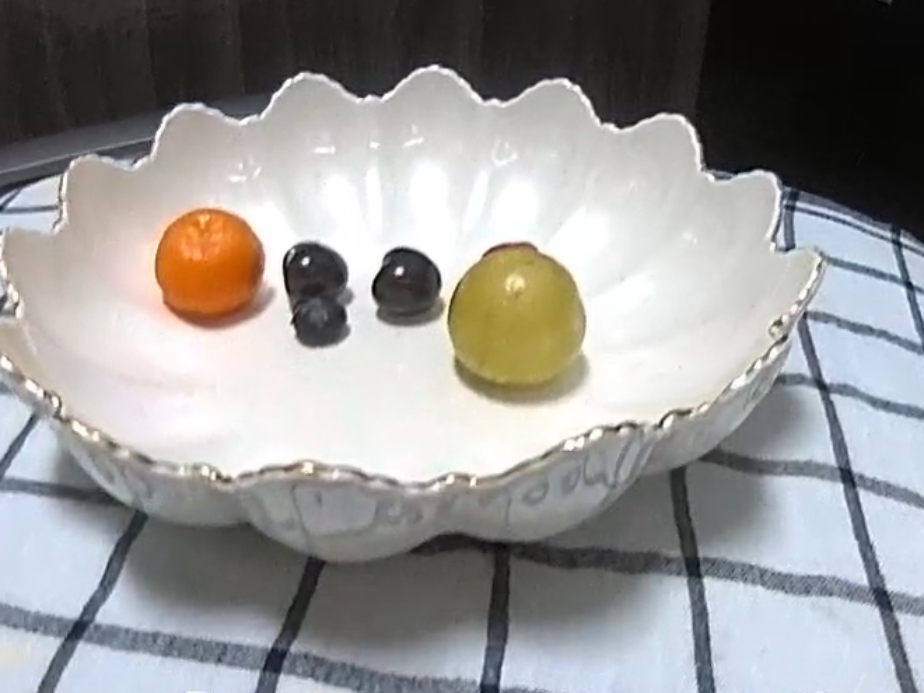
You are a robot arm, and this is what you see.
toward the bowl near (409, 486), the camera-relative depth direction for the yellow-green fruit near (514, 317): closer
In image terms, the vertical direction the yellow-green fruit near (514, 317) must move to reach the bowl near (409, 486) is down.
